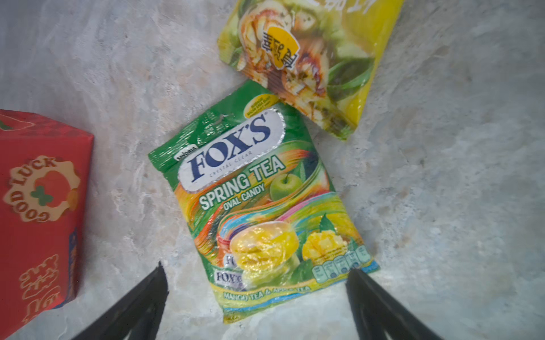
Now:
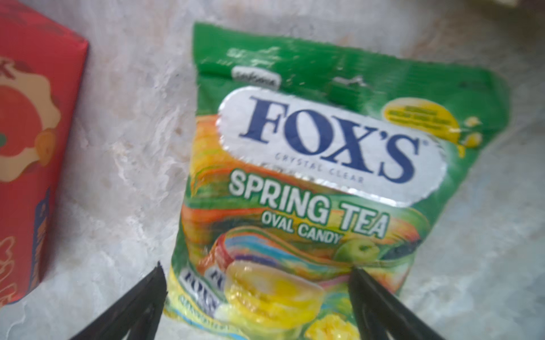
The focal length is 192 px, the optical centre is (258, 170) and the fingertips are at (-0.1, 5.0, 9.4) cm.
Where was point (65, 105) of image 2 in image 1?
[82, 173]
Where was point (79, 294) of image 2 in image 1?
[100, 300]
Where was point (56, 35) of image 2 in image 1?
[75, 136]
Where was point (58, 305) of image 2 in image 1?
[88, 312]
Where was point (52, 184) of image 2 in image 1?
[78, 223]
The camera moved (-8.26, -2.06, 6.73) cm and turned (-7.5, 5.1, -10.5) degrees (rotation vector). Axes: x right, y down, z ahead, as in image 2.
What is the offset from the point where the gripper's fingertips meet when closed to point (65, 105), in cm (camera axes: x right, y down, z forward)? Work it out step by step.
In image 1: (82, 173)
Lens distortion: small, but non-square pixels can throw off triangulation
Depth by eye ≈ 12.3 cm
Right of the camera ≈ -12.4 cm
Down from the camera ≈ -4.0 cm
From the fingertips = (right, down, depth) − fingertips = (-12.4, -4.0, 12.3) − (-0.1, 5.0, 9.4) = (-12.3, -9.0, 2.9) cm
Would closing now pinch that exact spot? no
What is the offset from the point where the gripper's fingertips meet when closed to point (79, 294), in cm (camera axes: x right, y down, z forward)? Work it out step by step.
In image 1: (100, 300)
Lens distortion: small
Without the rotation = (100, 300) rotated by (7.5, -5.1, 10.5) degrees = (62, 243)
Shift in y = 243 − 294 = -51 px
Pixels from centre = 243 − 170 = 73 px
Depth = (focal length × move down − pixels from centre × move ahead) / shift = (192 × (-2.06) − 73 × 6.73) / (-51) = (-395.52 − 491.29) / (-51) = -886.81 / (-51) = 17.4 cm
Right of the camera ≈ -16.3 cm
Down from the camera ≈ 10.7 cm
From the fingertips = (right, down, depth) − fingertips = (-16.3, 10.7, 17.4) − (-0.1, 5.0, 9.4) = (-16.2, 5.7, 8.0) cm
Would closing now pinch that exact spot? no
